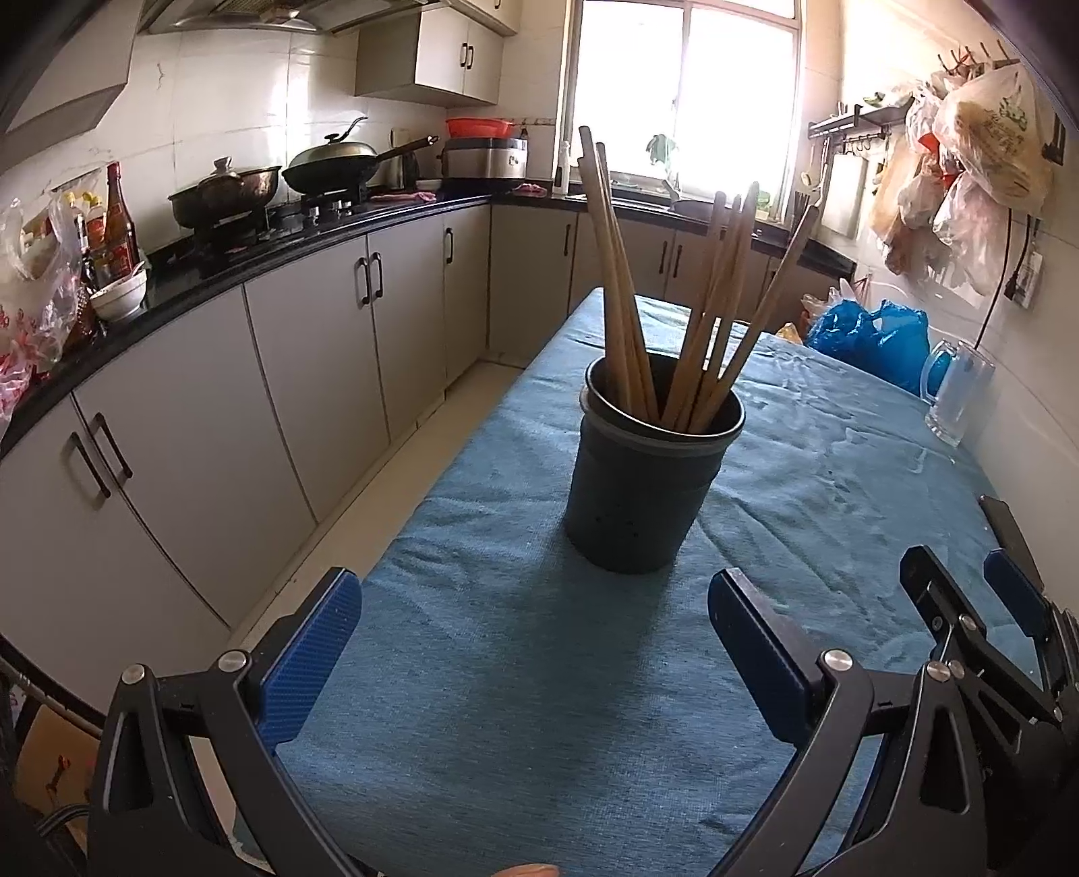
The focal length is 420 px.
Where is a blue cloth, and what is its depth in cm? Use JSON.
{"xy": [514, 704], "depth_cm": 16.1}
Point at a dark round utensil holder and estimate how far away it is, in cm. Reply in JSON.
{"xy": [642, 479], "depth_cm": 18.1}
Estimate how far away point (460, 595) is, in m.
0.202
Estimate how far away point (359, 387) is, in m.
1.057
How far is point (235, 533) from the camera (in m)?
0.719
